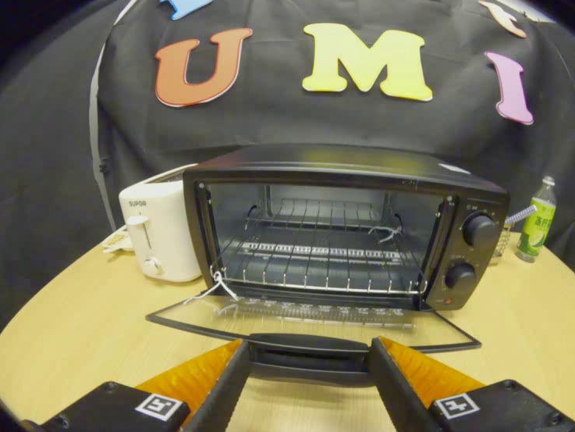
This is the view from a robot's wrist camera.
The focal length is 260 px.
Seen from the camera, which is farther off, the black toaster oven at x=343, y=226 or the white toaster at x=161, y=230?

the black toaster oven

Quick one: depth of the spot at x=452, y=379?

2.8in

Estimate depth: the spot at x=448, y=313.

10.1in

